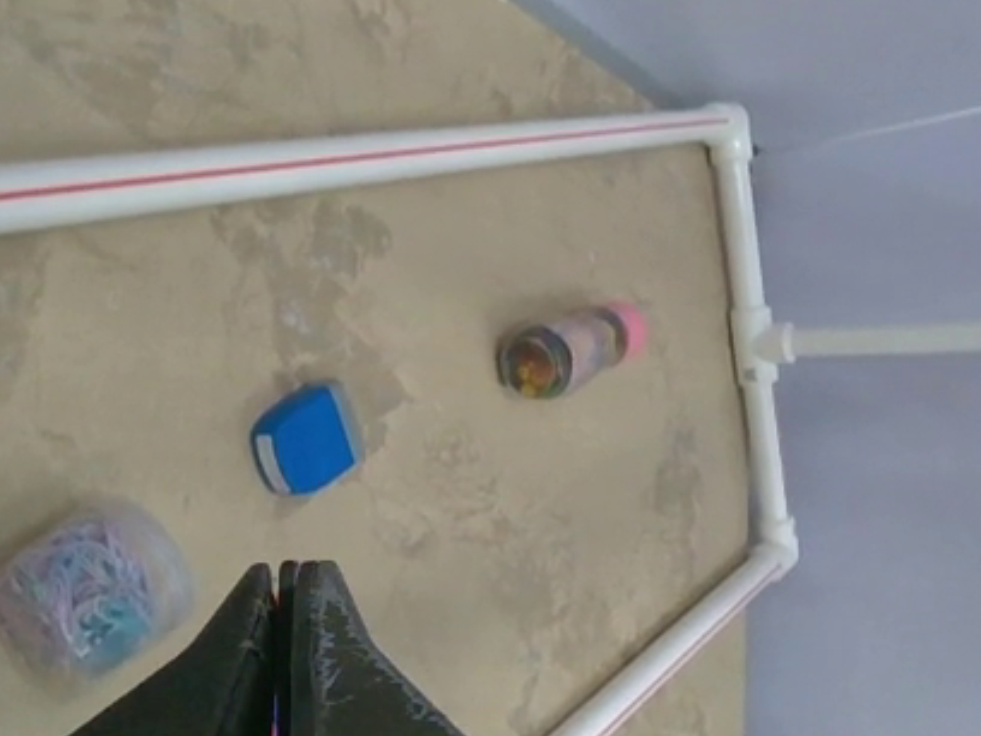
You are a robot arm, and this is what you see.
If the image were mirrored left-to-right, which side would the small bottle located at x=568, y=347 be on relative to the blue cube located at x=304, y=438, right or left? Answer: left
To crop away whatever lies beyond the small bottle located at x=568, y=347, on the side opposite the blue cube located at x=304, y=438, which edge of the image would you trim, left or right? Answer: right
